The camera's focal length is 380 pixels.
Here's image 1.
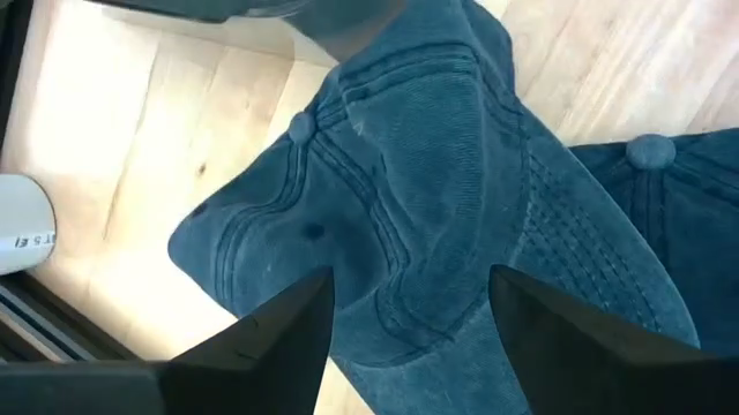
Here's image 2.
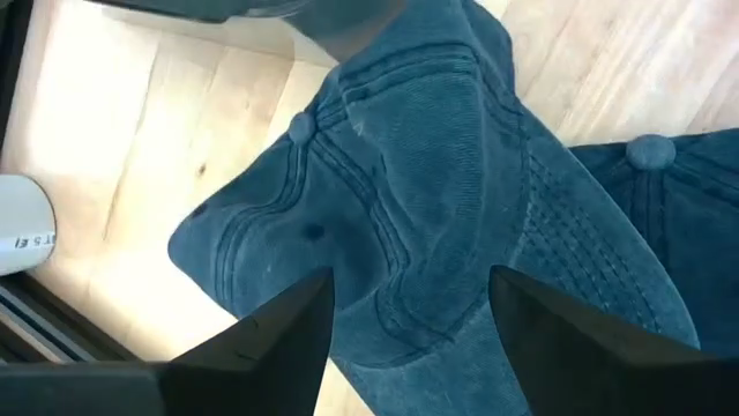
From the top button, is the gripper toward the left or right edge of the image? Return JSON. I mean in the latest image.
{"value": "left"}
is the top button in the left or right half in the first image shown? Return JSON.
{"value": "right"}
